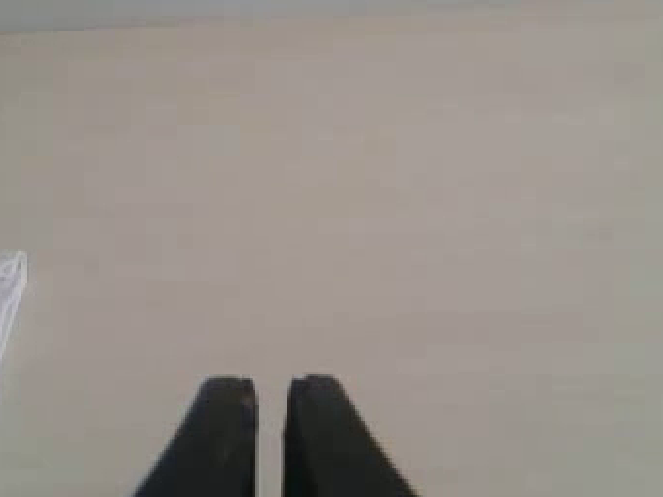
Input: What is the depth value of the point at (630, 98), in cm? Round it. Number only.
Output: 58
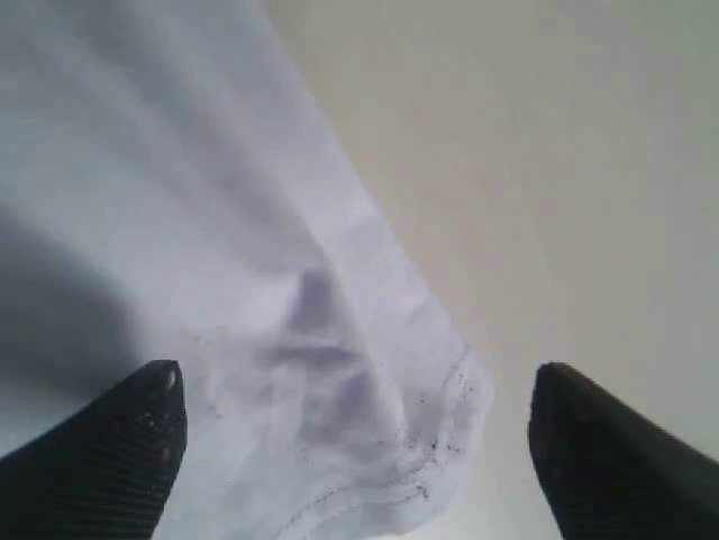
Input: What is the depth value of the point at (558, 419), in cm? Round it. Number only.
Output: 11
